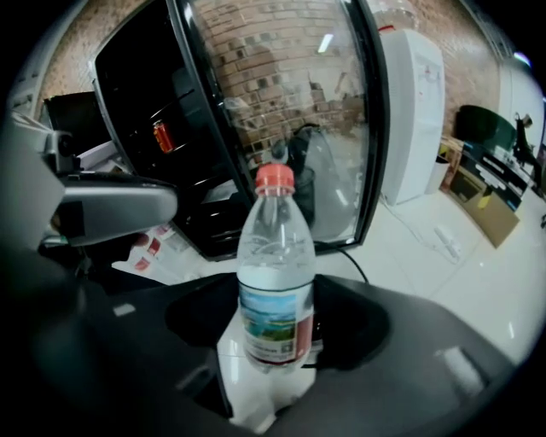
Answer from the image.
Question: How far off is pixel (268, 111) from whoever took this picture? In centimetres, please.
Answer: 23

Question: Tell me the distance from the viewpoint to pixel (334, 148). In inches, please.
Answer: 11

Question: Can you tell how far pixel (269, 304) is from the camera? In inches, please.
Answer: 3

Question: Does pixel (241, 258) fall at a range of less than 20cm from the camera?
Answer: Yep.

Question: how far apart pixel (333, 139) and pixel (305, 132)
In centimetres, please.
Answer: 7

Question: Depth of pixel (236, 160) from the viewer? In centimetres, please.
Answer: 27

